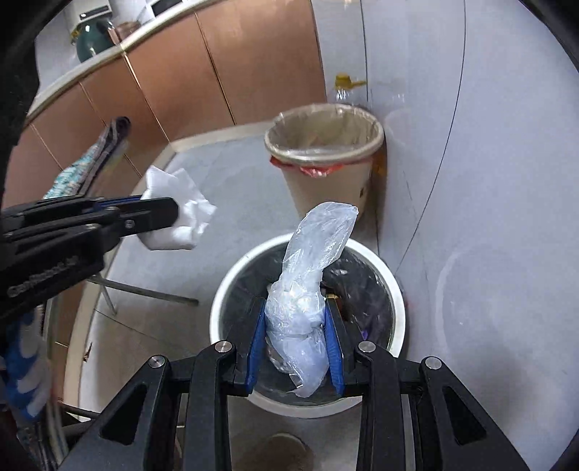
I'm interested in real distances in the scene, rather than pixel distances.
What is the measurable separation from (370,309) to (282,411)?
18.8 centimetres

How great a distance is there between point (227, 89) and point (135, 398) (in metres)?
1.076

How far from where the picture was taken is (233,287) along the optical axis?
306 mm

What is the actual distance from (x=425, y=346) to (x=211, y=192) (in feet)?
2.807

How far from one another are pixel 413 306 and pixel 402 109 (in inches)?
11.42

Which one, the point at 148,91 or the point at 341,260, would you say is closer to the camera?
the point at 341,260

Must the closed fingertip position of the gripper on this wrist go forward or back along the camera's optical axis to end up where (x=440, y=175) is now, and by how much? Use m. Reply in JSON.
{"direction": "forward", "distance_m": 0.049}

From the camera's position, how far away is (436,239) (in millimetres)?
198

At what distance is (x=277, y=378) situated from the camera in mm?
287

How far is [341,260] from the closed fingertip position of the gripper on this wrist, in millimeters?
209

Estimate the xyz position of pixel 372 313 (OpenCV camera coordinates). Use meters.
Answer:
(0.113, 0.098, 0.304)

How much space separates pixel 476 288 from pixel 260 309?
146 mm

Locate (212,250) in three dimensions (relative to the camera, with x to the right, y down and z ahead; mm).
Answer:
(-261, 11, 678)

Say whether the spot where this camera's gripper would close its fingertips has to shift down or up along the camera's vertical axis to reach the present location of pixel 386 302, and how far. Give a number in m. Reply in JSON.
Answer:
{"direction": "down", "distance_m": 0.034}

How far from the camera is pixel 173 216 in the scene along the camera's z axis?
122 mm

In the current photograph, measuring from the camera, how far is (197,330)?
1.788 feet

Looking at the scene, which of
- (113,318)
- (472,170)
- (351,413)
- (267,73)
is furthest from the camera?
(267,73)

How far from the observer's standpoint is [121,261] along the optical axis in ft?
2.440

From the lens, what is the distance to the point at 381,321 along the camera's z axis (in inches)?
10.77

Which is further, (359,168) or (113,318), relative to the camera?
(113,318)

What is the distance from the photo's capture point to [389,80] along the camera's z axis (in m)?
0.300

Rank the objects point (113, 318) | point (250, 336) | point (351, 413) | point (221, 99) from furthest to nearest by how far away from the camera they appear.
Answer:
point (221, 99) > point (113, 318) > point (351, 413) > point (250, 336)

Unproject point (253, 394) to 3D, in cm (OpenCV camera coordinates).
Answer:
(-4.8, 17.1, 21.6)

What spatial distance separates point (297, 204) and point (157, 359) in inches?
22.58

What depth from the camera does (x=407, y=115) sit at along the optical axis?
0.251 m

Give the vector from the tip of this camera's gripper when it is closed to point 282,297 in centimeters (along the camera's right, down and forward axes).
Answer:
(-0.7, -1.1, -1.8)

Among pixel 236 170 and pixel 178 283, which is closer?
pixel 178 283
